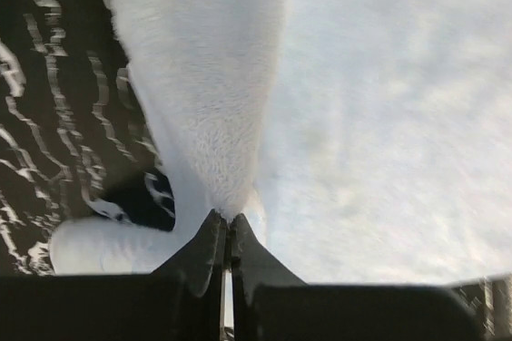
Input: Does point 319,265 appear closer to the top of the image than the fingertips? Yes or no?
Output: No
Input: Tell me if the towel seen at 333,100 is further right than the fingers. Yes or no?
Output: Yes
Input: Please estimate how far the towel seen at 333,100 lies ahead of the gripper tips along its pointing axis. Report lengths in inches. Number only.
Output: 4.1
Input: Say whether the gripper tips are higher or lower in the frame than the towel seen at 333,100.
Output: Lower
